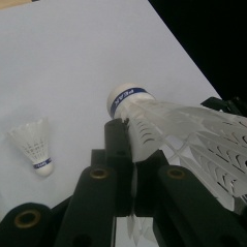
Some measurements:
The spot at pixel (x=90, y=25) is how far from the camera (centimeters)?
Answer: About 45.1 cm from the camera.
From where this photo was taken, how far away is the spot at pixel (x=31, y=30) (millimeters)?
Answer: The depth is 379 mm.
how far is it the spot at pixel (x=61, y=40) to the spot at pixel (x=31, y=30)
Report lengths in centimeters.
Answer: Around 5.5 cm.
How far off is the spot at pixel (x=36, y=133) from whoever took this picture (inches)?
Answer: Depth: 11.1 in.
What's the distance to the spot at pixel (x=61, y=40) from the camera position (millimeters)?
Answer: Maybe 404 mm.
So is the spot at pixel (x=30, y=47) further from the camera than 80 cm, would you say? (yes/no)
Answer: No.
